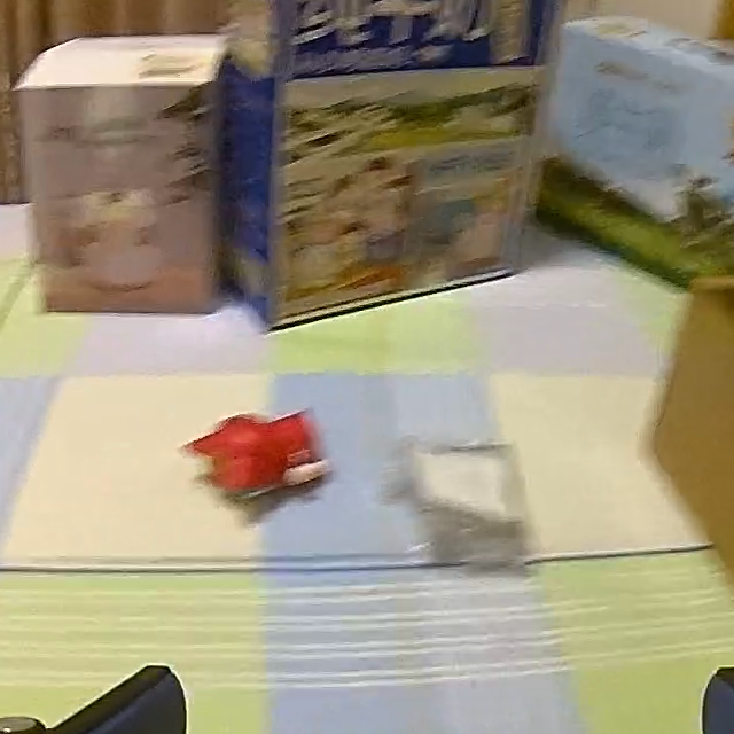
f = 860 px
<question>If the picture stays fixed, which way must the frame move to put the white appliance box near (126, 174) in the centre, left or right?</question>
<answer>Left.</answer>
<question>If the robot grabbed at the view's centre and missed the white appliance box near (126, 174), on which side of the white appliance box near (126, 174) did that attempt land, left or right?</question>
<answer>Right.</answer>
